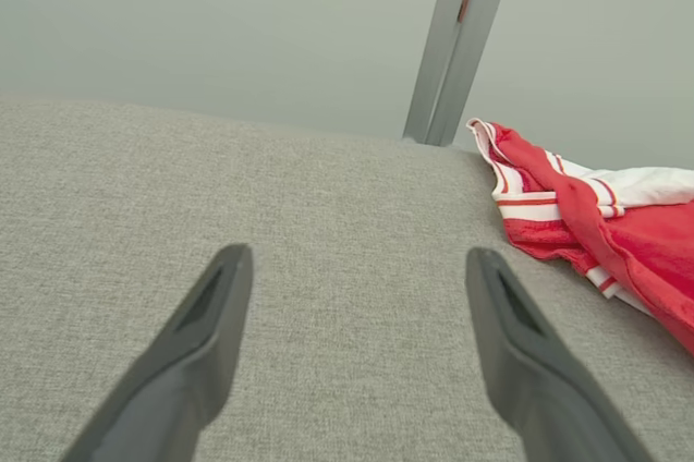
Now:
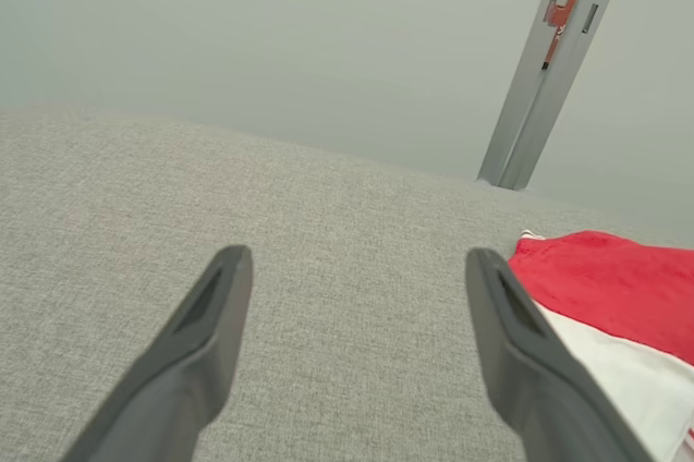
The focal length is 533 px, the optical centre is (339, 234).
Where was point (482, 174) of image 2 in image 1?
[407, 132]
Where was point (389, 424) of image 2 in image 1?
[281, 420]
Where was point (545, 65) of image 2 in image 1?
[460, 17]
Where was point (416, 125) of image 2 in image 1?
[334, 87]
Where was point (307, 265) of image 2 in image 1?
[192, 245]
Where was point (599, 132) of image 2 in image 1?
[520, 81]
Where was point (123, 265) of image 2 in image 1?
out of view
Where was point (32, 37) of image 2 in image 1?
out of view
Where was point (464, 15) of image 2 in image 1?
out of view
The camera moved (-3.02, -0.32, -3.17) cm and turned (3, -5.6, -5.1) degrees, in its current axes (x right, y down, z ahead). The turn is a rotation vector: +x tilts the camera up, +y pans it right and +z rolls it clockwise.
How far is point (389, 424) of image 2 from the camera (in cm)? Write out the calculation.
Same point in image 1: (281, 420)
Lens distortion: small
Without the rotation = (281, 420) rotated by (-3, 5.6, 5.1) degrees = (315, 447)
Disparity in x = 315 - 389 = -74 px
Pixels from centre = 315 - 339 = -24 px
Depth = (focal length · move right - pixels from centre · move ahead) / disparity = (533 · (-3.02) - (-24) · (-3.17)) / (-74) = (-1609.66 - 76.08) / (-74) = -1685.74 / (-74) = 22.8 cm
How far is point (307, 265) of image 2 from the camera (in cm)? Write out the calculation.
Same point in image 1: (192, 245)
Lens distortion: small
Without the rotation = (192, 245) rotated by (-3, 5.6, 5.1) degrees = (245, 262)
Disparity in x = 245 - 307 = -62 px
Pixels from centre = 245 - 339 = -94 px
Depth = (focal length · move right - pixels from centre · move ahead) / disparity = (533 · (-3.02) - (-94) · (-3.17)) / (-62) = (-1609.66 - 297.98) / (-62) = -1907.64 / (-62) = 30.8 cm
